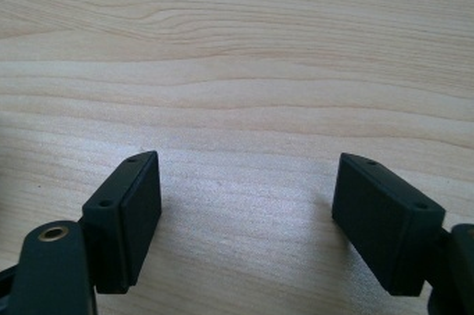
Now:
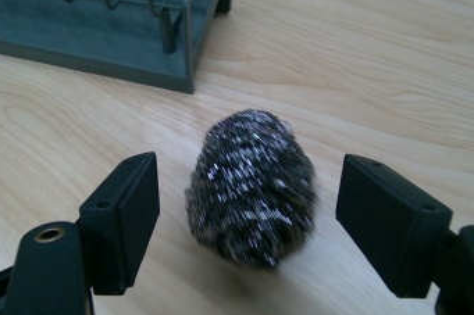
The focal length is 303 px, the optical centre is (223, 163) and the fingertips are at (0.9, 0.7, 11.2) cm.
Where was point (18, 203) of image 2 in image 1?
out of view
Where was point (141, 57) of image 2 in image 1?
out of view
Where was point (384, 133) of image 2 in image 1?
[129, 63]
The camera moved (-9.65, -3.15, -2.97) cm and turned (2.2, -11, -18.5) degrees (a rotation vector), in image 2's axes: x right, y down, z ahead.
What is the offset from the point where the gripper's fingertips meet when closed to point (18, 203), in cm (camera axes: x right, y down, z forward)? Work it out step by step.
In image 1: out of view, so can't triangulate
Depth by eye ≈ 15.8 cm
Right of the camera = (x − centre x) × depth / focal length = (18 − 223) × 15.8 / 303 = -10.7 cm
Down from the camera = (y − centre y) × depth / focal length = (203 − 163) × 15.8 / 303 = 2.1 cm
From the fingertips = (right, down, depth) − fingertips = (-10.7, 2.1, 15.8) − (0.9, 0.7, 11.2) = (-11.6, 1.4, 4.6) cm
Between the fingers? no
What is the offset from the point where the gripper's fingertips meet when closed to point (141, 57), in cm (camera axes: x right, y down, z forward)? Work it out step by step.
In image 1: out of view, so can't triangulate
Depth by eye ≈ 19.0 cm
Right of the camera = (x − centre x) × depth / focal length = (141 − 223) × 19.0 / 303 = -5.1 cm
Down from the camera = (y − centre y) × depth / focal length = (57 − 163) × 19.0 / 303 = -6.6 cm
From the fingertips = (right, down, depth) − fingertips = (-5.1, -6.6, 19.0) − (0.9, 0.7, 11.2) = (-6.0, -7.3, 7.8) cm
Between the fingers? no
